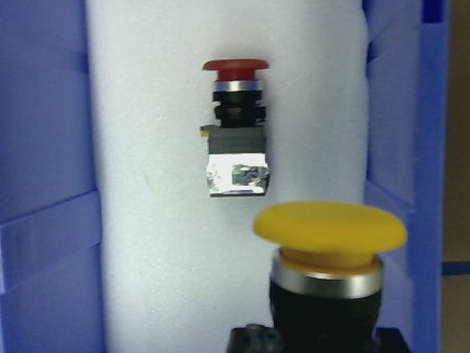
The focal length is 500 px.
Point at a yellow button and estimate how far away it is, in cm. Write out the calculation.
Position in the image: (325, 234)
Endpoints: (254, 230), (405, 239)
Size in the image = sqrt((405 - 254)**2 + (239 - 230)**2) = 151 px
Physical size ~ 4.4 cm
Depth = focal length * physical size / size in the image = 500 * 4.4 / 151 = 14.6 cm
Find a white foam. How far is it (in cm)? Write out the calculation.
Position in the image: (185, 263)
Endpoints: (97, 170), (366, 154)
Size in the image = sqrt((366 - 97)**2 + (170 - 154)**2) = 269 px
Physical size ~ 16.9 cm
Depth = focal length * physical size / size in the image = 500 * 16.9 / 269 = 31.4 cm
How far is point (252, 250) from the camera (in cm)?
32.0
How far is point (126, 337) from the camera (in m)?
0.327
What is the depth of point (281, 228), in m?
0.143
